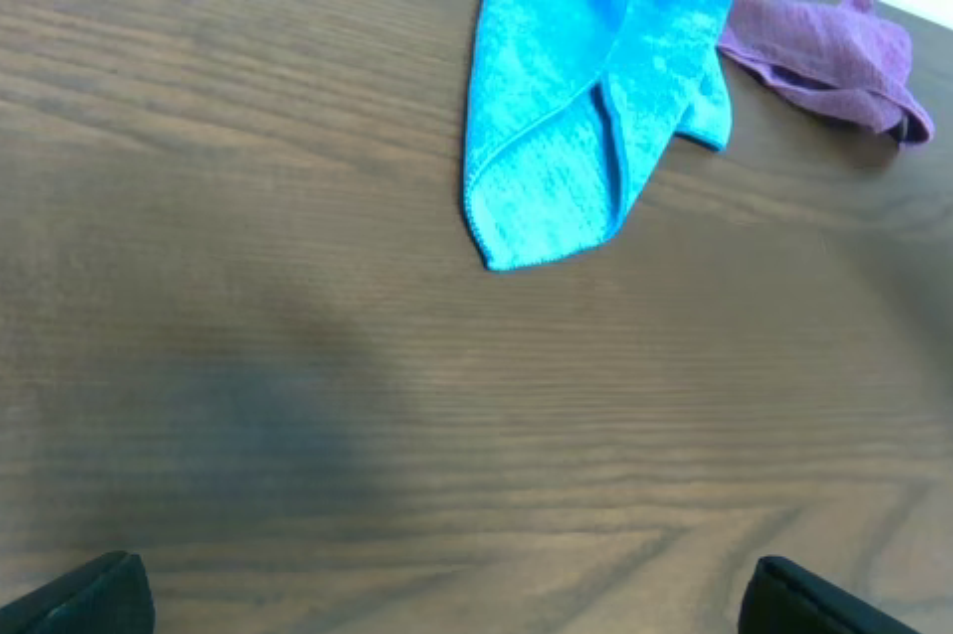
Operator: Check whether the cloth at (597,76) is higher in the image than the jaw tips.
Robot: Yes.
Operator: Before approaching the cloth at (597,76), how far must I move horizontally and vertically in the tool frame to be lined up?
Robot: Right 9.6 cm; up 5.4 cm.
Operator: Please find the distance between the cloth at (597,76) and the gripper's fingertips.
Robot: Roughly 37.4 cm.
